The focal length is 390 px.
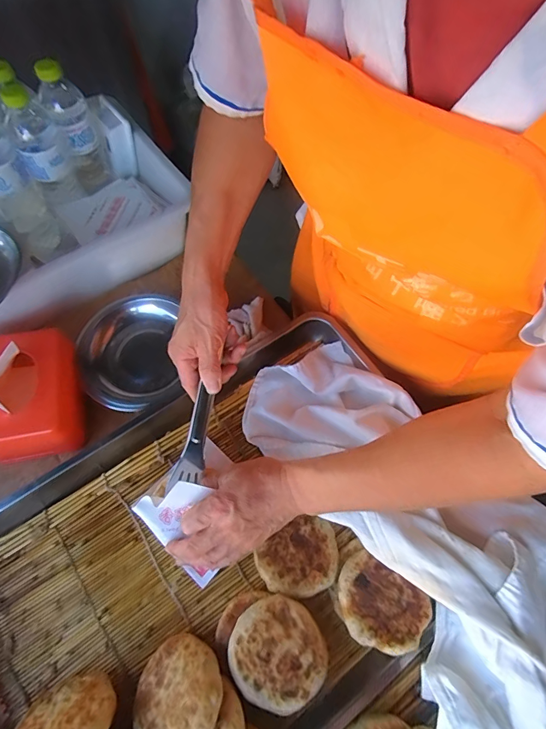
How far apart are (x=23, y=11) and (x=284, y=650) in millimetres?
1378

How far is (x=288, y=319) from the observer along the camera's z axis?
0.635 meters

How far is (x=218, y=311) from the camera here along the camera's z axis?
1.406ft

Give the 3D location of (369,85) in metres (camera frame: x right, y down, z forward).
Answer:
(0.047, -0.135, 0.188)

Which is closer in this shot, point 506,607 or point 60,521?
point 506,607

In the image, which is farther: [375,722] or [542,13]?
[375,722]

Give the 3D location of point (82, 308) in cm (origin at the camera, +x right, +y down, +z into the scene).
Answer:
(-29.6, -8.7, 60.2)

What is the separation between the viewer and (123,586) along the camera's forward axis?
0.445m

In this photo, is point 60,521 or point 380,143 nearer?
point 380,143

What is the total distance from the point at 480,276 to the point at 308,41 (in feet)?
0.514

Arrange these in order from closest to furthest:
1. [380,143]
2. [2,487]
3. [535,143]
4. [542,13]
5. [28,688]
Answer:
[542,13] < [535,143] < [380,143] < [28,688] < [2,487]

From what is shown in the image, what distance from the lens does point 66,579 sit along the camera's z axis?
0.445m

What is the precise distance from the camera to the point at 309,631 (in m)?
0.405

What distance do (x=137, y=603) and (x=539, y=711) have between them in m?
0.404

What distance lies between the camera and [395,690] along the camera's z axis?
410 millimetres

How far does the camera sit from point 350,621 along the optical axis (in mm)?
408

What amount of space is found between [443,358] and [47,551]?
515mm

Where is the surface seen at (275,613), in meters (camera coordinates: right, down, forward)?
(0.003, 0.261, 0.408)

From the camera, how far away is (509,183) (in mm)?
170

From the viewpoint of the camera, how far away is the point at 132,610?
17.18 inches

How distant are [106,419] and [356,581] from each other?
366 mm

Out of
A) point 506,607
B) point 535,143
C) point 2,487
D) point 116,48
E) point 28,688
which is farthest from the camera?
point 116,48

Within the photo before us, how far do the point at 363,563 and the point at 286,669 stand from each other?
0.417 feet
